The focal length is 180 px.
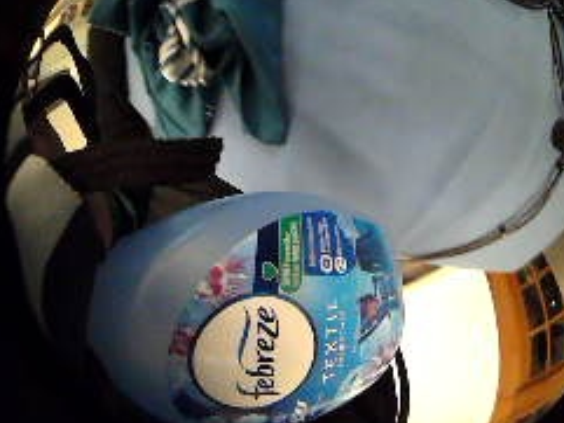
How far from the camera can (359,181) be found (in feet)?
0.52

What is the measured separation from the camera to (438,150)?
3.96 inches

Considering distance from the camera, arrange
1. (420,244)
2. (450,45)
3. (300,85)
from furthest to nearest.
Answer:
(420,244) → (300,85) → (450,45)

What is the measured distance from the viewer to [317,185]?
0.19 meters

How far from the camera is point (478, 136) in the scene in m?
0.07

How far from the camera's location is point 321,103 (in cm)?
12.4

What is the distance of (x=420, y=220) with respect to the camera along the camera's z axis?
0.16 m

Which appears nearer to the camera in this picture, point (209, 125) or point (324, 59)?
point (324, 59)

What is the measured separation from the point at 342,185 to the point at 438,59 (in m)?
0.14

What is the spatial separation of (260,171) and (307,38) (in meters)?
0.15

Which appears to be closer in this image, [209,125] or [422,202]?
[422,202]

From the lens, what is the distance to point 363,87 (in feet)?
0.33

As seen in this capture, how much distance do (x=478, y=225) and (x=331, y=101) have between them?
21.5 centimetres

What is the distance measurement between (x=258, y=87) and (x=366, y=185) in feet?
0.45

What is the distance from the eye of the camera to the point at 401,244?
7.70 inches

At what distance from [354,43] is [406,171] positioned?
0.382 ft

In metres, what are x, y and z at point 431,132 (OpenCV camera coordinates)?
(0.114, -0.059, 0.094)

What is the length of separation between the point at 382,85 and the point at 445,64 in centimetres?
5.1

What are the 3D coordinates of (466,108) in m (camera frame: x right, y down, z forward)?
(0.131, -0.071, 0.067)

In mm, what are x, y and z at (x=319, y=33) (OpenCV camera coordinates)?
(19, -127, 85)

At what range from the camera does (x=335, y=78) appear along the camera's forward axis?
4.10 inches

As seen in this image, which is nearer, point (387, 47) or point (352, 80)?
point (387, 47)

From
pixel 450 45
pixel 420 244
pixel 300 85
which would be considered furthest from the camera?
pixel 420 244
